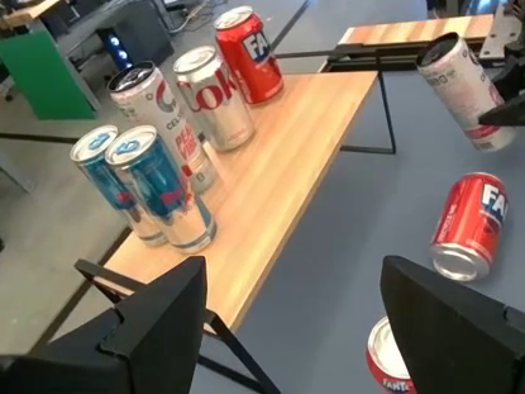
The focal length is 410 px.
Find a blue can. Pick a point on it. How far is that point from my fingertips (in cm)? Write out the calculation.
Where the fingertips would meet: at (293, 273), depth ~ 11.0 cm
Blue can: at (138, 155), depth ~ 31.6 cm
Forward = object depth - fingertip depth = 31.6 - 11.0 = 20.6 cm
Right of the fingertips ~ -10.1 cm
Down from the fingertips ~ -5.5 cm
Straight-line distance = sqrt(forward**2 + right**2 + down**2) = sqrt(20.6**2 + (-10.1)**2 + (-5.5)**2) = 23.6 cm
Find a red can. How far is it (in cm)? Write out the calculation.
Pixel: (244, 47)
Edges: (230, 10), (266, 99)
Size in pixels = sqrt((266 - 230)**2 + (99 - 10)**2) = 96 px
Real size ~ 10.8 cm
Distance = focal length * real size / size in pixels = 410 * 10.8 / 96 = 46.1 cm
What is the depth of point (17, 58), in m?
2.126
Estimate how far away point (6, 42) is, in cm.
203.4
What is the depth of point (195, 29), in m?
2.481
